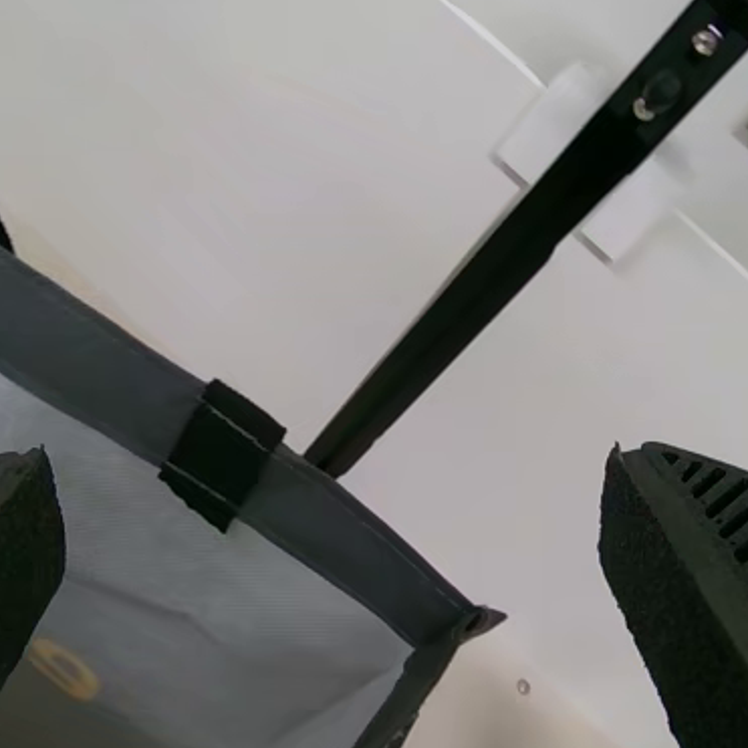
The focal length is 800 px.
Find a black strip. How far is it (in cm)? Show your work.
Location: (218, 458)
Edge pixels: (182, 432), (259, 480)
Span in pixels = √((259 − 182)² + (480 − 432)²) = 91 px
Actual span ≈ 2.6 cm
Distance = focal length × actual span / span in pixels = 800 × 2.6 / 91 = 22.9 cm
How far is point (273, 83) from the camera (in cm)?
54.1
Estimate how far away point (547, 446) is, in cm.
60.1
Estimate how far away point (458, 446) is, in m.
0.639
